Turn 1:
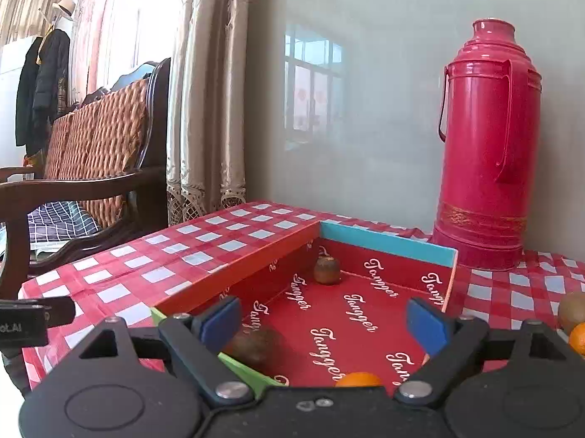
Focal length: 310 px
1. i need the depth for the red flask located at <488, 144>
Approximately 34.5 cm
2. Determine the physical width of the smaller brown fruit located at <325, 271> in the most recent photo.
Approximately 2.8 cm
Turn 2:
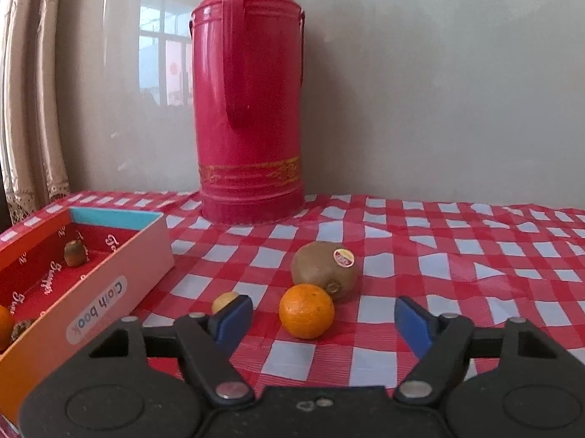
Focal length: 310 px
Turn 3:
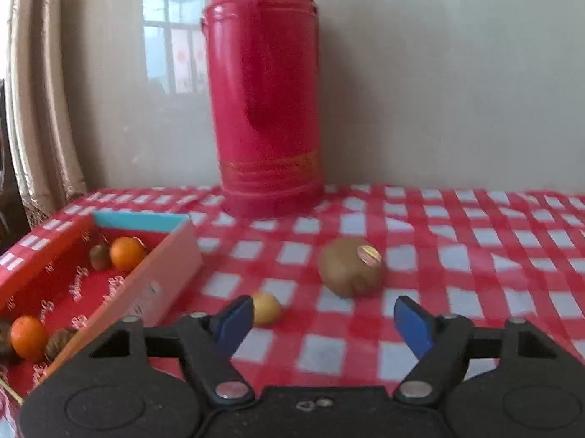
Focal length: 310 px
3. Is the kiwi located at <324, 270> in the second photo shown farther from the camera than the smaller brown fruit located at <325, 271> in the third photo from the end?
No
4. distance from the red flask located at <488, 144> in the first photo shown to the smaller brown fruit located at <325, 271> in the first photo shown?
Approximately 25.5 cm
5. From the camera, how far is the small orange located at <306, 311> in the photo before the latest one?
Approximately 19.6 cm
